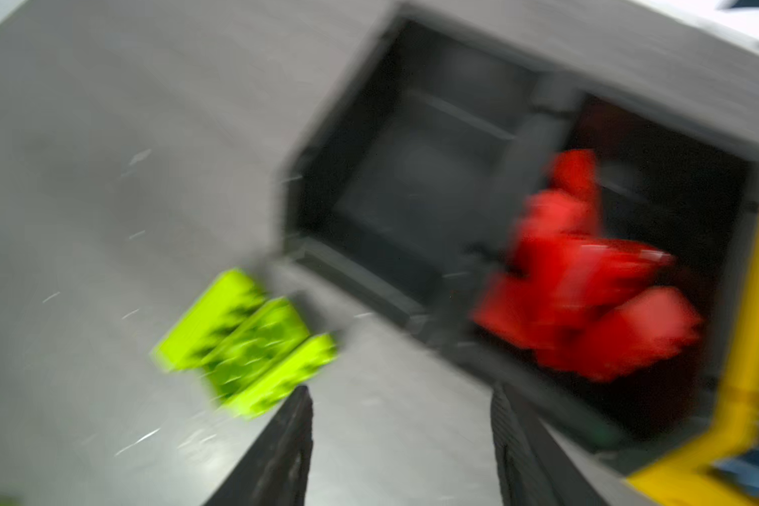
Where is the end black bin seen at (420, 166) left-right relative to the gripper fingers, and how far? The lateral move that lines the hand up with the end black bin seen at (420, 166) is 0.6 centimetres to the right.
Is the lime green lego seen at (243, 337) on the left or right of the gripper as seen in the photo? To reach the lime green lego seen at (243, 337), the hand has to go left.
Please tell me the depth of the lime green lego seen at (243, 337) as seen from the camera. Looking through the camera, the lime green lego seen at (243, 337) is about 22.5 centimetres away.
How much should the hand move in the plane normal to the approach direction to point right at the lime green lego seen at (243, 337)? The sideways and vertical offset from the gripper's axis to the lime green lego seen at (243, 337) is 11.3 centimetres to the left and 8.5 centimetres down.
